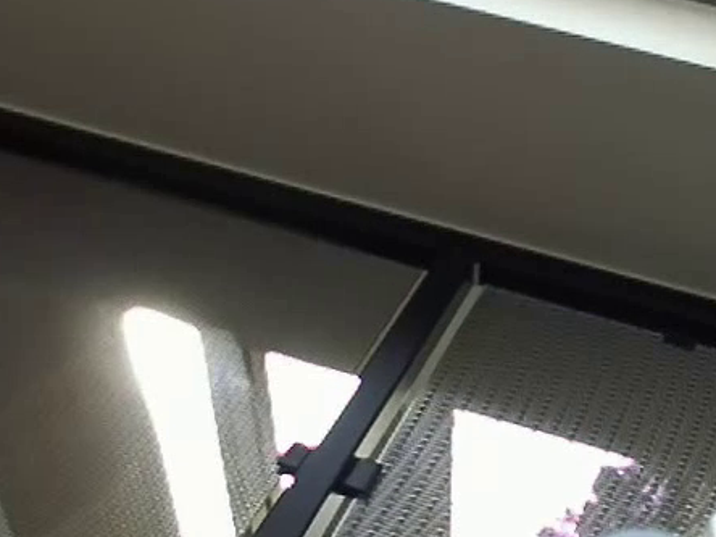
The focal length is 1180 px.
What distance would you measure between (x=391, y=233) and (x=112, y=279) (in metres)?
0.277

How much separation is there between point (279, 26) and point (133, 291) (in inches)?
11.67

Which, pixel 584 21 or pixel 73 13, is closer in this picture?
pixel 584 21

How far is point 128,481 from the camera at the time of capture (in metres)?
1.056

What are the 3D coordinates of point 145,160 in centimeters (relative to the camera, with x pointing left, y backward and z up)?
(22.0, -136.6, 11.4)

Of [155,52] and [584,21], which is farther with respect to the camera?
[155,52]

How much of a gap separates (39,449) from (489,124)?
19.79 inches

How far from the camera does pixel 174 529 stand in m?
1.014

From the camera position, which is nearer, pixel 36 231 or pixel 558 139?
pixel 558 139

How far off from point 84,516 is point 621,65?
1.978ft

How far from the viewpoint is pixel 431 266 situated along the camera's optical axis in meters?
1.234

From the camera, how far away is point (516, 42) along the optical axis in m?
1.101

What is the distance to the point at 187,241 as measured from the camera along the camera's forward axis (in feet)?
4.234

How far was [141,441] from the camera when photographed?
1.090 m

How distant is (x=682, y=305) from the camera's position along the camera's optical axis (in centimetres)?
117.3

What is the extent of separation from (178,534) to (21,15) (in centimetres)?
61.1

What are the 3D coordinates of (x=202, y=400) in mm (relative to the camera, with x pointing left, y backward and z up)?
(136, -1122, -121)

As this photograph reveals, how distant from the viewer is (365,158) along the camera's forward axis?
1262 millimetres

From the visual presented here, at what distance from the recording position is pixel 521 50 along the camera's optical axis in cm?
110.4

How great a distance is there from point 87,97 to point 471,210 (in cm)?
43.4

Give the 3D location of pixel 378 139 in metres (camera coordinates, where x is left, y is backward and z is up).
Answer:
(-0.024, -1.238, 0.131)
